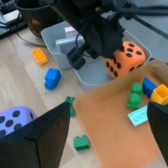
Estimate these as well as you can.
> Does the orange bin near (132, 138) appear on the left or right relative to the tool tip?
Right
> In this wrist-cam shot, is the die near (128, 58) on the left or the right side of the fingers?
Right
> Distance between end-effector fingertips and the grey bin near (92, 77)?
36.8 centimetres
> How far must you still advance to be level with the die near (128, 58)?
27.7 centimetres
